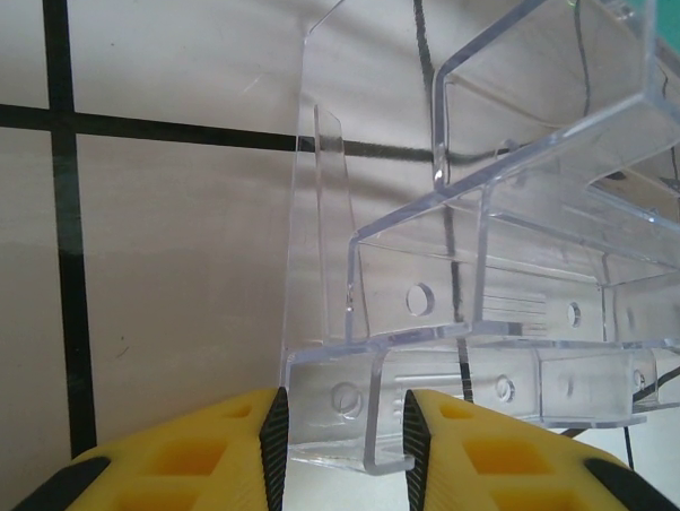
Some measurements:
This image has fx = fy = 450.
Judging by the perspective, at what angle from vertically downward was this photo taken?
35 deg

